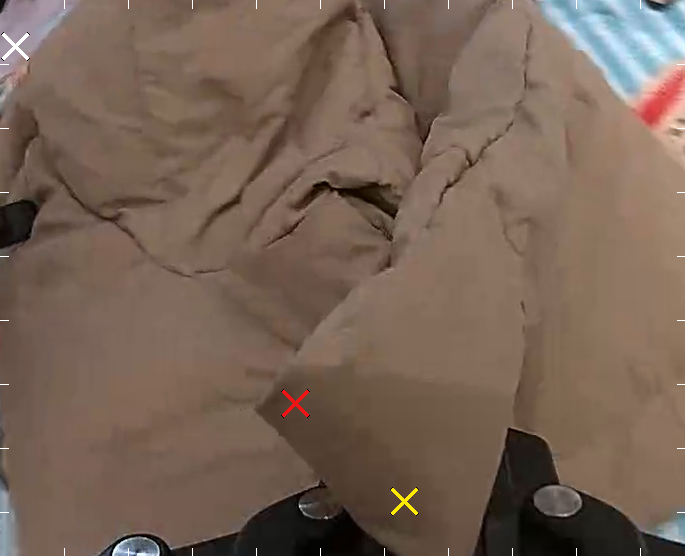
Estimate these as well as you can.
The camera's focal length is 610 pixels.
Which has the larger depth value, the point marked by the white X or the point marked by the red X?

The point marked by the white X

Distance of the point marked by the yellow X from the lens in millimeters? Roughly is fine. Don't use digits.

Seventy-seven millimetres

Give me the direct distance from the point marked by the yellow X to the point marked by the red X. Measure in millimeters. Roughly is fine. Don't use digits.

Twenty millimetres

